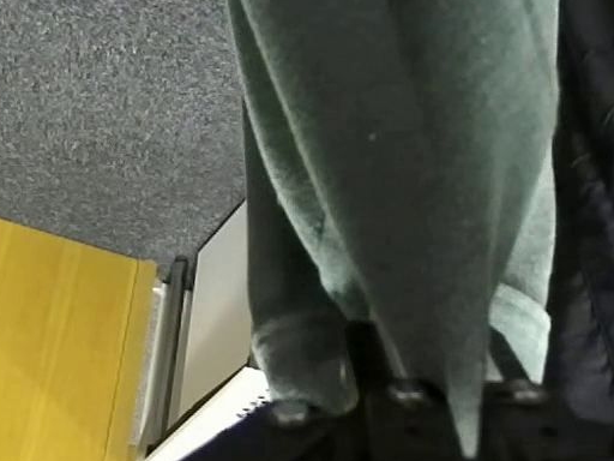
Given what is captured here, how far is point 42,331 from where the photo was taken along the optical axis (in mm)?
2265

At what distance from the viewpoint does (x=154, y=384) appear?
230.0 cm

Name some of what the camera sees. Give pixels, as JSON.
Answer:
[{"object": "hoodie", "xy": [403, 64]}]

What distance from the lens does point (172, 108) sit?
207.6 cm

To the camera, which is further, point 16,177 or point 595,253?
point 16,177

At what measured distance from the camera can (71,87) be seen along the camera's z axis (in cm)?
205.8

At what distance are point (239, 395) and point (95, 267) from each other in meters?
0.907

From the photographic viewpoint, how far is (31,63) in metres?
2.006

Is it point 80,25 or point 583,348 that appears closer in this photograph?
point 583,348

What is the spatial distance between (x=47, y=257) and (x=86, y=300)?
171 millimetres

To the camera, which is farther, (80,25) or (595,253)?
(80,25)

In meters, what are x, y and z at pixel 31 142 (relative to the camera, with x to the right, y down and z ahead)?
(-0.705, -0.225, 2.214)

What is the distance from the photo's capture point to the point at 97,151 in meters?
2.224

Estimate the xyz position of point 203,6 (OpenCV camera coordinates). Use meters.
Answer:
(-0.219, -0.469, 1.842)

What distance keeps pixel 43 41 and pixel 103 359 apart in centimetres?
83.8

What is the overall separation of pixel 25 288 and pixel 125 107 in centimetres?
60.1

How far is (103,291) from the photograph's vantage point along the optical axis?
7.916ft

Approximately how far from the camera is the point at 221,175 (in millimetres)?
2239
